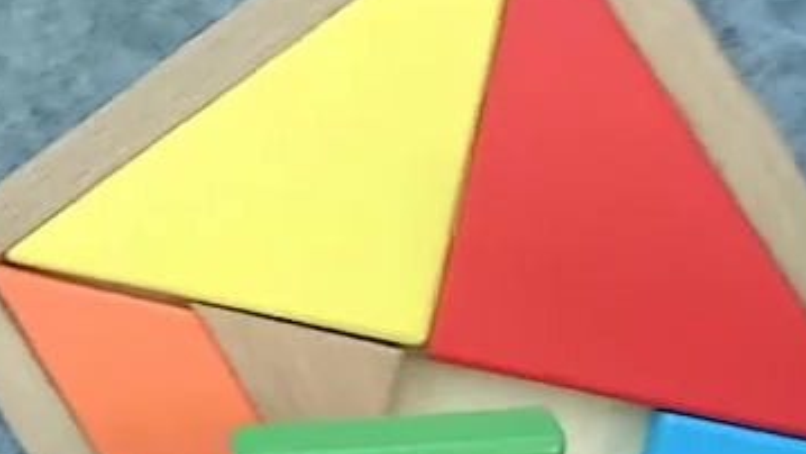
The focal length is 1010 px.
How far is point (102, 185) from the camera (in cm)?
15.8
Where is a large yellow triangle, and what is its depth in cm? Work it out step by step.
Position in the image: (299, 201)
Opposite edges: (263, 66), (433, 304)
Size in the image = √((433 − 263)² + (304 − 66)²) = 292 px
Real size ≈ 4.4 cm
Distance from the camera = focal length × real size ÷ size in the image = 1010 × 4.4 ÷ 292 = 15.2 cm
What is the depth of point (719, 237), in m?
0.14
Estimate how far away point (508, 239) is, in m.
0.15
